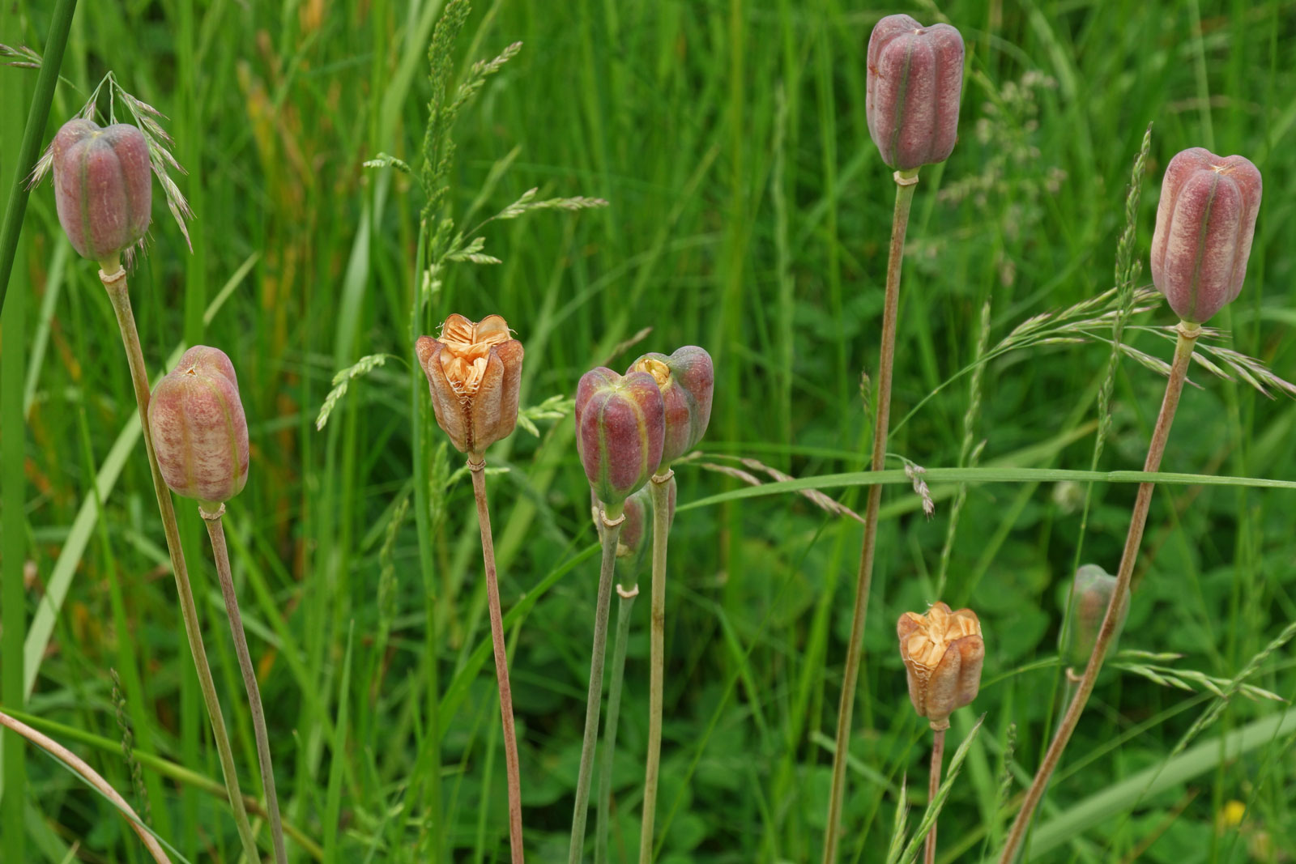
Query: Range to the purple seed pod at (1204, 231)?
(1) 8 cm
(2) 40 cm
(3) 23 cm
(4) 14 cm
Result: 3
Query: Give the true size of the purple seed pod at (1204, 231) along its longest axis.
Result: 2 cm
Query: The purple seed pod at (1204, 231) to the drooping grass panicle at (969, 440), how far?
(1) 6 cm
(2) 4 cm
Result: 1
